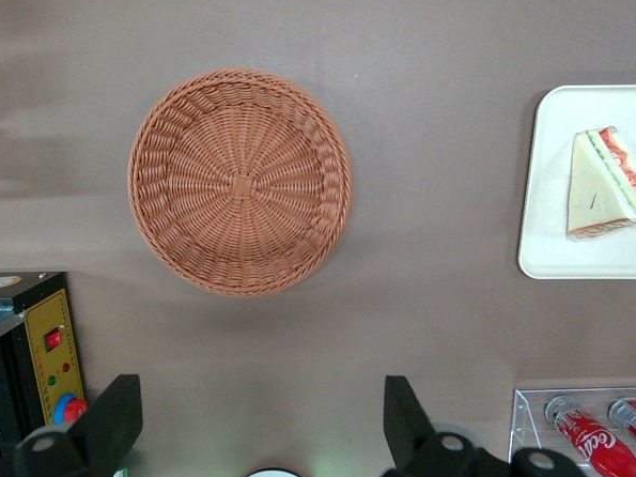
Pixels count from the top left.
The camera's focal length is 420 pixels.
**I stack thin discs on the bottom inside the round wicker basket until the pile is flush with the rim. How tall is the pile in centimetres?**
4.4

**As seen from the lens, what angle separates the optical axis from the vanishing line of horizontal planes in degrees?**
78

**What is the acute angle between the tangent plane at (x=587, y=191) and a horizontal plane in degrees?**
89

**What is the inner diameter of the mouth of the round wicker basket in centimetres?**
27.5

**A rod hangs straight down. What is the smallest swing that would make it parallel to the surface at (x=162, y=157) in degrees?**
40

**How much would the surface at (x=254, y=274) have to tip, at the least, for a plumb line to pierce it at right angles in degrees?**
48

